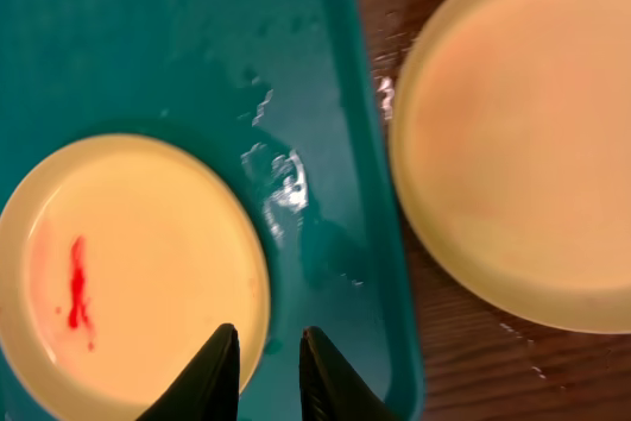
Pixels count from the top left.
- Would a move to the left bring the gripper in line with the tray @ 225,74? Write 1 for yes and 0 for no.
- 1
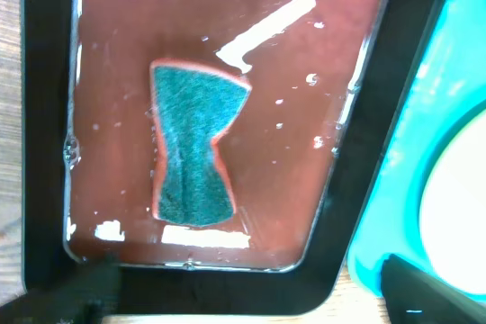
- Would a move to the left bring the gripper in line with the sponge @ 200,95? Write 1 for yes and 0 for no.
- 1
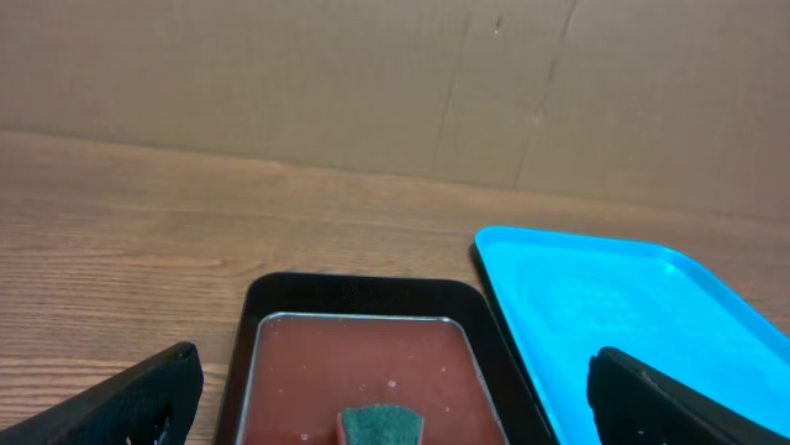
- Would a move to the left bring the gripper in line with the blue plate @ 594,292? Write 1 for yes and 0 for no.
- 0
